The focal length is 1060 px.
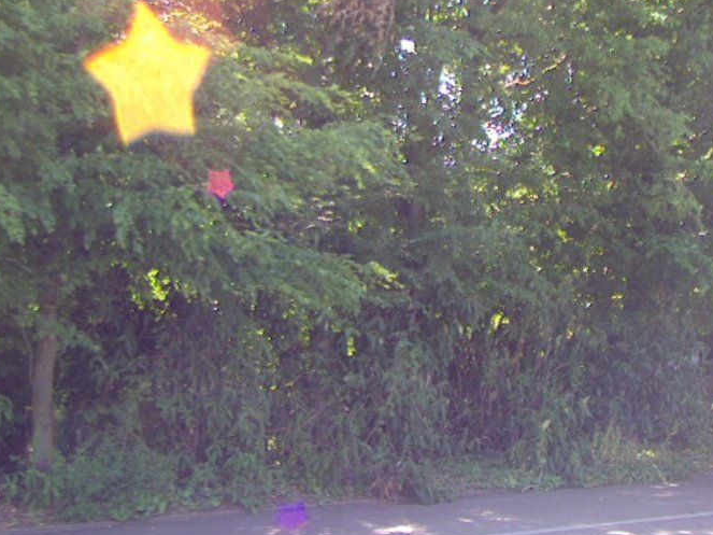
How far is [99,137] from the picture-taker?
910 cm

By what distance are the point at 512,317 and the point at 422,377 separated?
2725 mm

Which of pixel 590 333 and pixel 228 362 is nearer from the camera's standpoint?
pixel 228 362

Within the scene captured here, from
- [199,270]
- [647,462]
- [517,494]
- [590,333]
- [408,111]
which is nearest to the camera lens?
[199,270]

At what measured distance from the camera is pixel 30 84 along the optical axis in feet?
25.5

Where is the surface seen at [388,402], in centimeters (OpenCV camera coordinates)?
(31, 133, 1091)

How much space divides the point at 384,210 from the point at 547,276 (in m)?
2.79

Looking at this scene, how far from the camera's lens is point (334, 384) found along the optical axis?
40.0ft

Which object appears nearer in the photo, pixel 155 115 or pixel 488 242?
pixel 155 115

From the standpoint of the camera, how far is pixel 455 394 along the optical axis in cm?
1421

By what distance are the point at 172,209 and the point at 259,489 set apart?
2.81 m

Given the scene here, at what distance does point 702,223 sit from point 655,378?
2589 mm

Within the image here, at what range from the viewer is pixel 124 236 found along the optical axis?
921 cm

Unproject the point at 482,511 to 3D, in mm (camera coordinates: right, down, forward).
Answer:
(1179, 2229, 10072)

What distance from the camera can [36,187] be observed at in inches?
328

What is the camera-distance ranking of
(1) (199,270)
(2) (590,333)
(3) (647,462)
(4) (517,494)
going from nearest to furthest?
(1) (199,270) < (4) (517,494) < (3) (647,462) < (2) (590,333)

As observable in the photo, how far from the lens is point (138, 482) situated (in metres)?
9.56

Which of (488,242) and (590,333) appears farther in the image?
(590,333)

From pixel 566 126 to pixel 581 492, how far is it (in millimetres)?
4936

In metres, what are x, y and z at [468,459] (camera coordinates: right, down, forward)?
(1.28, 2.15, 12.40)

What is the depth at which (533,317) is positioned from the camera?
558 inches

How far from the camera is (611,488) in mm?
11758

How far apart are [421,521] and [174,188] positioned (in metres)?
3.57
